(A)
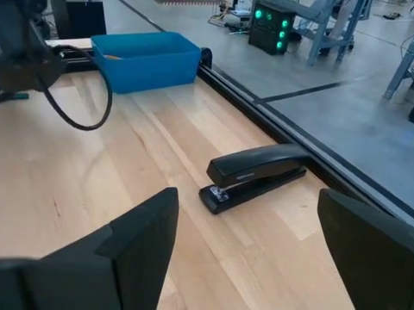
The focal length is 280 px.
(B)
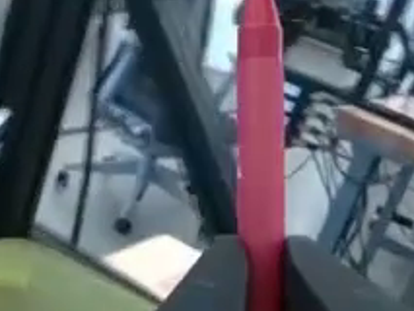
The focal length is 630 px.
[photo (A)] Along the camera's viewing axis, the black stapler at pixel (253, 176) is 32.5 cm out.
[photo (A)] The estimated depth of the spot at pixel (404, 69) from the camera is 263.7 cm.
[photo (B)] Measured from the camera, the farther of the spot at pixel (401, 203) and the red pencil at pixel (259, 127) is the spot at pixel (401, 203).
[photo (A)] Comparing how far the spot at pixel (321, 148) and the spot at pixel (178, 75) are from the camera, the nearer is the spot at pixel (178, 75).
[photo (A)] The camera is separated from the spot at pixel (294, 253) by 29.2 cm.
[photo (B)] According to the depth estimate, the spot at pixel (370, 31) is 201.5 cm from the camera.
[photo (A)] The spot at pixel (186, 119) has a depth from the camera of 47.3 cm.
